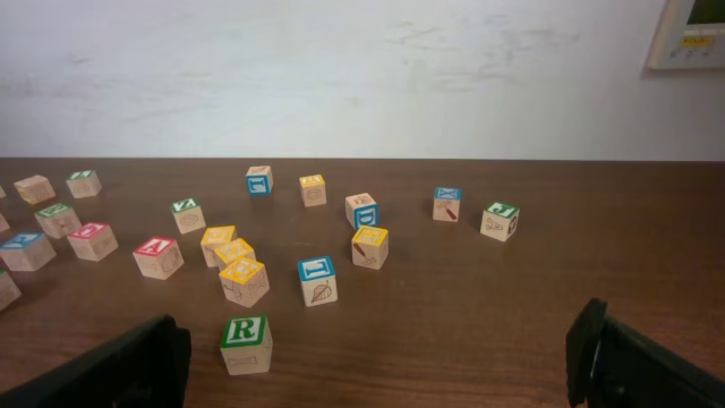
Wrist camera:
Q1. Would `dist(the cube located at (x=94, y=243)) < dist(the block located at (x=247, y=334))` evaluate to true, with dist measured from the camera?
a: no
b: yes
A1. a: no

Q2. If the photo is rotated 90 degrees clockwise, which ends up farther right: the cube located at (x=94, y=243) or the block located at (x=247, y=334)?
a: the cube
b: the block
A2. a: the cube

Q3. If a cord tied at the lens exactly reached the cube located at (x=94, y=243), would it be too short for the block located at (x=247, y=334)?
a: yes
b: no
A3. b: no

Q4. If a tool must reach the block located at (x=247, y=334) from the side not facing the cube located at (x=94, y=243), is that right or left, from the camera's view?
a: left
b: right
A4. b: right

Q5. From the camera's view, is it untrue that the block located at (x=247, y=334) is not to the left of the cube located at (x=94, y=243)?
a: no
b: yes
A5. a: no

